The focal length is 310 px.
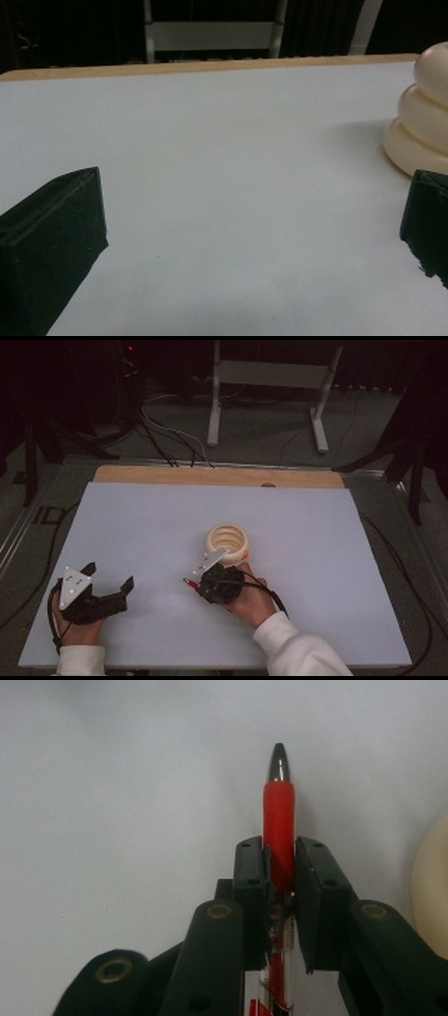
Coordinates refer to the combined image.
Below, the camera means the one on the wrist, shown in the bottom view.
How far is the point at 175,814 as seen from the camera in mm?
147

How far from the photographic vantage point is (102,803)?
15.2 cm

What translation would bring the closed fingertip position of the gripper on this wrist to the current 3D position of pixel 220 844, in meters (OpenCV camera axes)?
(-0.019, -0.008, 0.030)

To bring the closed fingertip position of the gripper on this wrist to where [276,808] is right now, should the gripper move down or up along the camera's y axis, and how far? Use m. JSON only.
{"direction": "up", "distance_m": 0.019}

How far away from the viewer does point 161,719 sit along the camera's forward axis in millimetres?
164

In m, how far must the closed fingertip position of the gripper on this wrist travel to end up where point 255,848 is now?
0.019

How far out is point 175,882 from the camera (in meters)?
0.137

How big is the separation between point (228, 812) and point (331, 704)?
0.084 m

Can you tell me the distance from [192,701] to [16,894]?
0.418 feet

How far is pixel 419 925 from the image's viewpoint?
0.116 m

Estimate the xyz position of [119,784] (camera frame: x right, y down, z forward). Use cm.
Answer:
(-5.1, -3.1, 15.4)

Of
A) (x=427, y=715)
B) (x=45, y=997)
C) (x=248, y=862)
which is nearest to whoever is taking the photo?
(x=248, y=862)

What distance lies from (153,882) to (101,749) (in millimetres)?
77

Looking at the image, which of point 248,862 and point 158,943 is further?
point 158,943

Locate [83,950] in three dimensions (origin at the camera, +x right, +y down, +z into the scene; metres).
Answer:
(-0.058, 0.043, 0.131)

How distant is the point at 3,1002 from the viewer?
0.128 m

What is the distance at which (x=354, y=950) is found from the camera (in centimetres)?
6.7

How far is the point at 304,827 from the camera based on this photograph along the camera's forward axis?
0.459 feet

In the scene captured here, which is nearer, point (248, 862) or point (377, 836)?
point (248, 862)

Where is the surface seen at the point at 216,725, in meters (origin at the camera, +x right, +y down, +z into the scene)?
(-0.004, -0.065, 0.161)

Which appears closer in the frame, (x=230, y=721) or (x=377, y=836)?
(x=377, y=836)

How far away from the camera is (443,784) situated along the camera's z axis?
14.1cm

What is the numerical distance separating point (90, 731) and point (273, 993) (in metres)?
0.155

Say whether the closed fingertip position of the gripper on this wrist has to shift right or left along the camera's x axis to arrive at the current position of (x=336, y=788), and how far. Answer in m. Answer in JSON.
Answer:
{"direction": "right", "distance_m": 0.037}

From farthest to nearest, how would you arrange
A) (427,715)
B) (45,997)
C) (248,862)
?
(427,715), (45,997), (248,862)

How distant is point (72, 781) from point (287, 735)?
0.111m

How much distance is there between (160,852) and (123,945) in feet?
0.138
